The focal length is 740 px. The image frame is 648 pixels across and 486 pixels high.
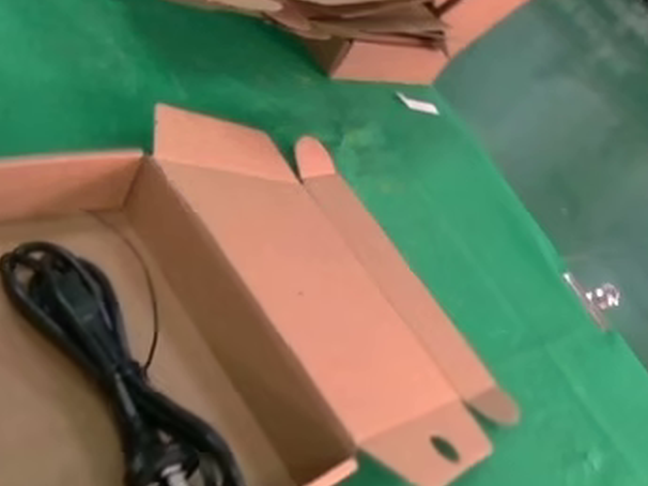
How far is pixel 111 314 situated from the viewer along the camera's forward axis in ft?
1.448

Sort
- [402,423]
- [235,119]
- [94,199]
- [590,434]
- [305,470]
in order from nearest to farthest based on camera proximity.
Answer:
[305,470], [402,423], [94,199], [590,434], [235,119]

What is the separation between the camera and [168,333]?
481 mm

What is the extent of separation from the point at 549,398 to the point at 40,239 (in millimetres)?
417

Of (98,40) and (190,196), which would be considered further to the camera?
(98,40)

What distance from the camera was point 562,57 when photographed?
3.894 metres

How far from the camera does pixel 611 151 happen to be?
3.316 metres

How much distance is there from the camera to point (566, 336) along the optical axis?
0.690 meters

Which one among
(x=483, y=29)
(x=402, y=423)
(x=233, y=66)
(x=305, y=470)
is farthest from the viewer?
(x=483, y=29)

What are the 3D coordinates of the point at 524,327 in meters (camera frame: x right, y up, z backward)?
(0.188, -0.079, -0.670)

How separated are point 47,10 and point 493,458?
0.506 meters

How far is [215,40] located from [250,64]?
0.131 ft

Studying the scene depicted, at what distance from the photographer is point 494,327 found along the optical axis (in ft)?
2.125

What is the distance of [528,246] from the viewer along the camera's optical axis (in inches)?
30.41

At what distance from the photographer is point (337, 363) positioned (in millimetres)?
471

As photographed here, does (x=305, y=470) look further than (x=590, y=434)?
No

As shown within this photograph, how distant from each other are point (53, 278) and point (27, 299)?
0.018 metres

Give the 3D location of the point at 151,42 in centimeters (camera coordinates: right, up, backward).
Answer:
(-15.0, 17.6, -68.7)

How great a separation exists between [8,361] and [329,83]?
0.483 metres

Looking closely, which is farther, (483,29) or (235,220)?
(483,29)

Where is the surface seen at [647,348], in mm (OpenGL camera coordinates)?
(1076, -348, -2329)

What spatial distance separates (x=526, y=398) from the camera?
60.0 cm

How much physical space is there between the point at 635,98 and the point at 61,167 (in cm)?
418.1
